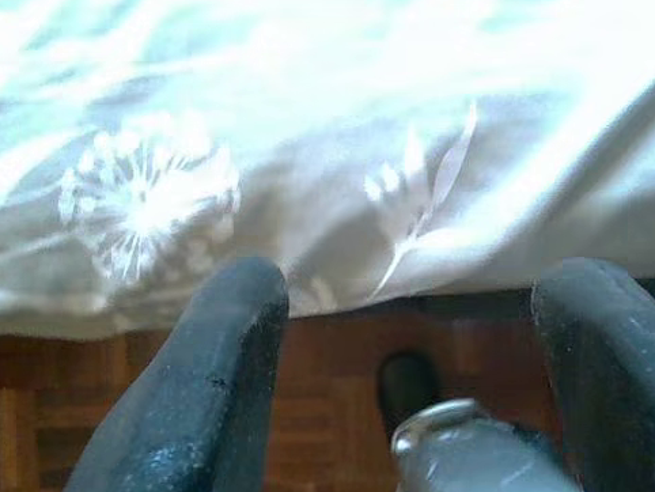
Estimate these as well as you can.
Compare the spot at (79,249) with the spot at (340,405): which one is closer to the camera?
The spot at (79,249).

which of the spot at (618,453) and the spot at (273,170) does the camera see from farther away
The spot at (273,170).

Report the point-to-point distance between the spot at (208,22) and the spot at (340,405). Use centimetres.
54.4 cm.

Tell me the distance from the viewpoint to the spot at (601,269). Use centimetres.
8.8 cm.

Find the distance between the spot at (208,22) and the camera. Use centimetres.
22.2 cm.

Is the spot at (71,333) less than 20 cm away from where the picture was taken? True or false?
False.

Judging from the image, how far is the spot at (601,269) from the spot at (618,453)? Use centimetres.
3.1 cm.

